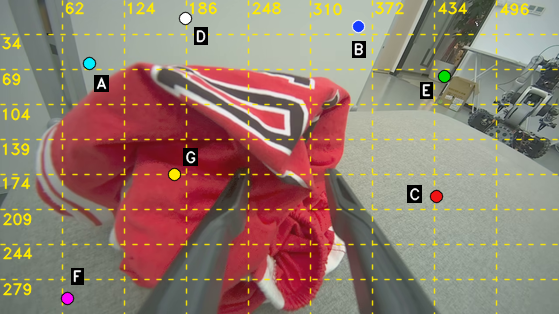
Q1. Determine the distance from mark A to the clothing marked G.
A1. roughly 51.6cm

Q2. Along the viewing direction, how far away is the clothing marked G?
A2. roughly 9.9cm

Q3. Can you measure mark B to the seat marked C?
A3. roughly 67.2cm

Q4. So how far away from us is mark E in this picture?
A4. roughly 371.5cm

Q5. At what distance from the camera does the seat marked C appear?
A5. roughly 29.8cm

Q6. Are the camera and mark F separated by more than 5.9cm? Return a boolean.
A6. true

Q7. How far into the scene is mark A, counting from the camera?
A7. roughly 42.7cm

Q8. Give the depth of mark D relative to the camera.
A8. roughly 47.0cm

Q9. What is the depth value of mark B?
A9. roughly 73.4cm

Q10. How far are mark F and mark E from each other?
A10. roughly 496.0cm

